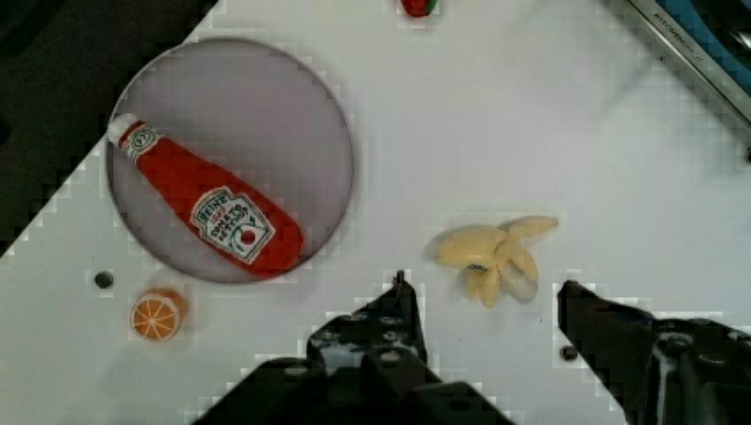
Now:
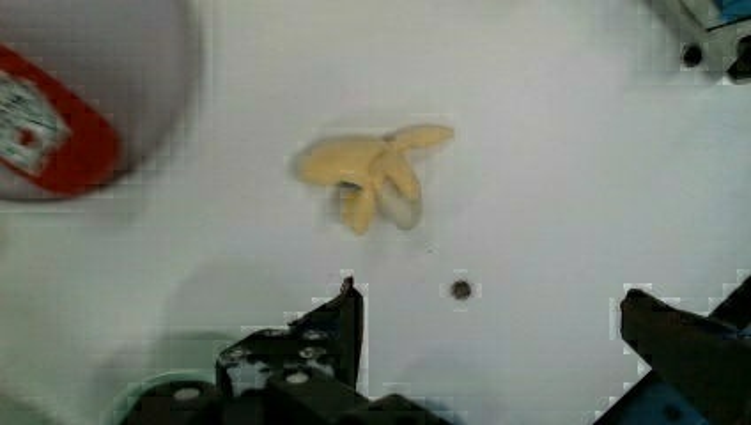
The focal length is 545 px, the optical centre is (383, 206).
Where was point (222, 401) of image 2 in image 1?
on the gripper
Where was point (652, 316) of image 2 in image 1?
on the gripper
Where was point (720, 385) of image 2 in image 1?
on the gripper
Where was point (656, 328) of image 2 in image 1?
on the gripper
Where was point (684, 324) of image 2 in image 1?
on the gripper
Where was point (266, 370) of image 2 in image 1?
on the gripper
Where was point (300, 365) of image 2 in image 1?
on the gripper
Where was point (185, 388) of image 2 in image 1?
on the gripper
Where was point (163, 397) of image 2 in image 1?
on the gripper
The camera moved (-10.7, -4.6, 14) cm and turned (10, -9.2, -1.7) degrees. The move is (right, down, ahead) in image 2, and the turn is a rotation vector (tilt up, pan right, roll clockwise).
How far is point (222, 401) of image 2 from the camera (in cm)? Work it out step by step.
Match in image 1: it moves with the camera, so can't triangulate
Estimated depth ≈ 9.6 cm
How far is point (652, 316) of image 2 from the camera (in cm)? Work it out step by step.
Match in image 1: it moves with the camera, so can't triangulate
Estimated depth ≈ 14.8 cm
